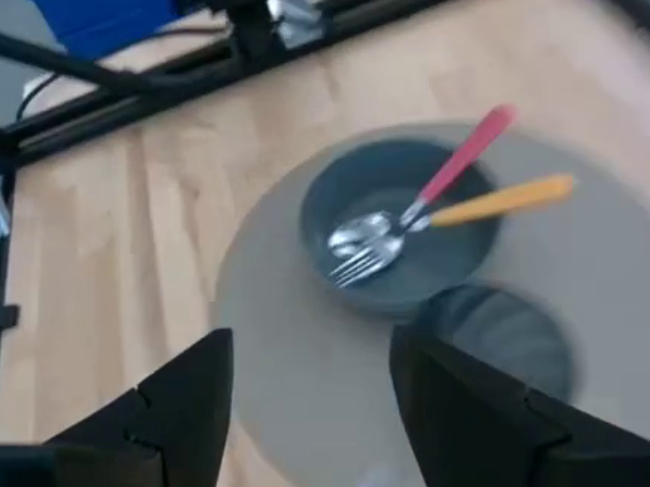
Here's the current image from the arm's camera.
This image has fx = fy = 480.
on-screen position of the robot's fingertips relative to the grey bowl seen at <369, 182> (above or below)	below
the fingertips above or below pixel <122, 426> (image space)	above
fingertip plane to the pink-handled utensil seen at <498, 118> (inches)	11.7
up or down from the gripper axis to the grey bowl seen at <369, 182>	down
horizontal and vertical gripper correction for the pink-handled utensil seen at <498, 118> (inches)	right by 6.8, up by 1.1
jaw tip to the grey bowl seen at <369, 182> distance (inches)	13.4
